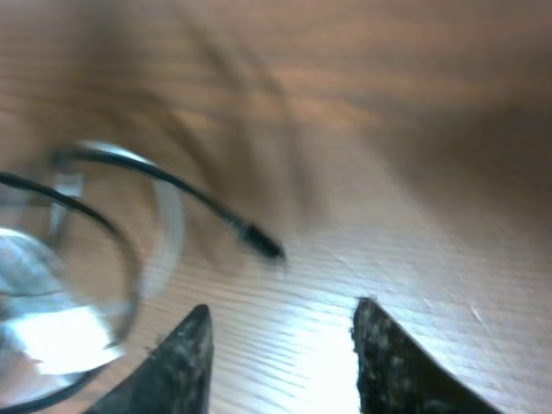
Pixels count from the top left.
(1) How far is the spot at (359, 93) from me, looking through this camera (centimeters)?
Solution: 18.1 cm
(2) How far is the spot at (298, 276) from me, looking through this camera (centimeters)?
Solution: 19.5 cm
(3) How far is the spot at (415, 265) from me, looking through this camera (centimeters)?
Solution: 16.8 cm
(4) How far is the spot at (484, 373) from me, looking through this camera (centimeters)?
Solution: 15.5 cm
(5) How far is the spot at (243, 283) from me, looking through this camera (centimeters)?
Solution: 21.0 cm
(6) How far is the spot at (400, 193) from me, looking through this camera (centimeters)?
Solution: 17.2 cm
